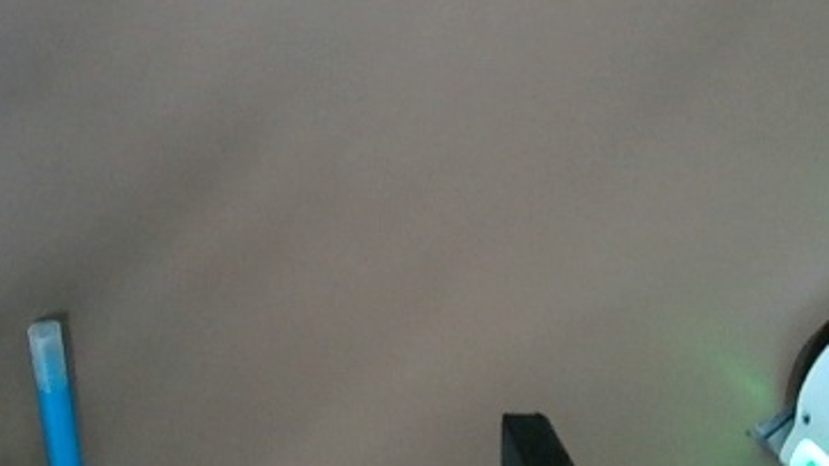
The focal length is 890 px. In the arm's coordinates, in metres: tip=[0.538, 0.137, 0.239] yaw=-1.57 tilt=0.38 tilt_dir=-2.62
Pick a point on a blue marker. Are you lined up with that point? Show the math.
Blue marker: at (49, 334)
Spot straight below the gripper: (157, 12)
Gap right in the image ≈ -0.065 m
Gap up in the image ≈ -0.158 m
Image right, in the arm's axes = (cos(yaw), sin(yaw)) = (cos(-1.57), sin(-1.57)) = (0.001, -1.000)
Image up, in the arm's axes = (-sin(yaw), cos(yaw)) = (1.000, 0.001)
Move = gap right × image right + gap up × image up = -0.065 × (0.001, -1.000) + (-0.158) × (1.000, 0.001) = (-0.158, 0.065) m
New position = tip + move = (0.538, 0.137) + (-0.158, 0.065) = (0.380, 0.202) m
Distance to move = √((-0.158)² + 0.065²) = 0.171 m
Lined up (within 0.02 m)? 0.171 ≥ 0.02, so no
